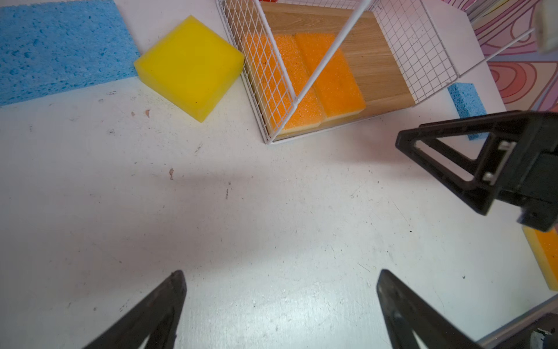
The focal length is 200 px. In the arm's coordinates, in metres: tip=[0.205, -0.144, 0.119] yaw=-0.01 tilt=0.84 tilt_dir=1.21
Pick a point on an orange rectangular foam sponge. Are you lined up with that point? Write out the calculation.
Orange rectangular foam sponge: at (336, 86)
Where the gripper would land, going straight down: (237, 261)
Error right in the image ≈ 0.110 m
Error up in the image ≈ 0.198 m
Image right, in the arm's axes = (cos(yaw), sin(yaw)) = (cos(-0.01), sin(-0.01)) = (1.000, -0.010)
Image up, in the arm's axes = (-sin(yaw), cos(yaw)) = (0.010, 1.000)
Move = error right · image right + error up · image up = 0.110 · (1.000, -0.010) + 0.198 · (0.010, 1.000) = (0.112, 0.197) m
New position = tip + move = (0.205, -0.144) + (0.112, 0.197) = (0.317, 0.053) m
Length of the move = √(0.112² + 0.197²) = 0.227 m
Lined up (within 0.02 m)? 0.227 ≥ 0.02, so no
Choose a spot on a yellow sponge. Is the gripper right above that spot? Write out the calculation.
Yellow sponge: at (190, 67)
Where the gripper would land, going straight down: (237, 261)
Error right in the image ≈ -0.064 m
Error up in the image ≈ 0.177 m
Image right, in the arm's axes = (cos(yaw), sin(yaw)) = (cos(-0.01), sin(-0.01)) = (1.000, -0.010)
Image up, in the arm's axes = (-sin(yaw), cos(yaw)) = (0.010, 1.000)
Move = error right · image right + error up · image up = -0.064 · (1.000, -0.010) + 0.177 · (0.010, 1.000) = (-0.062, 0.178) m
New position = tip + move = (0.205, -0.144) + (-0.062, 0.178) = (0.143, 0.034) m
Length of the move = √((-0.062)² + 0.178²) = 0.188 m
Lined up (within 0.02 m)? 0.188 ≥ 0.02, so no
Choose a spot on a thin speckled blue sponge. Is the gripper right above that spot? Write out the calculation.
Thin speckled blue sponge: at (68, 47)
Where the gripper would land, going straight down: (237, 261)
Error right in the image ≈ -0.166 m
Error up in the image ≈ 0.174 m
Image right, in the arm's axes = (cos(yaw), sin(yaw)) = (cos(-0.01), sin(-0.01)) = (1.000, -0.010)
Image up, in the arm's axes = (-sin(yaw), cos(yaw)) = (0.010, 1.000)
Move = error right · image right + error up · image up = -0.166 · (1.000, -0.010) + 0.174 · (0.010, 1.000) = (-0.164, 0.176) m
New position = tip + move = (0.205, -0.144) + (-0.164, 0.176) = (0.041, 0.032) m
Length of the move = √((-0.164)² + 0.176²) = 0.241 m
Lined up (within 0.02 m)? 0.241 ≥ 0.02, so no
